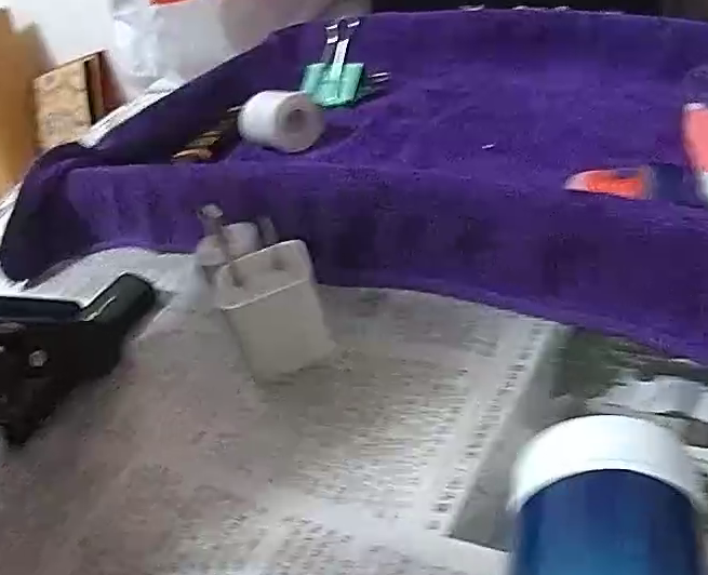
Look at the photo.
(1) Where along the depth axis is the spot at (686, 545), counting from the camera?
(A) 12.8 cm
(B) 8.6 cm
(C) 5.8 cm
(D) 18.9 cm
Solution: (B)
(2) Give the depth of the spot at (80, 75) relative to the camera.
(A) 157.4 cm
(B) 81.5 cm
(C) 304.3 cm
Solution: (B)
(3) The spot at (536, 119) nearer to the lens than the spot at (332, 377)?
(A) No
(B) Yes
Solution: (A)
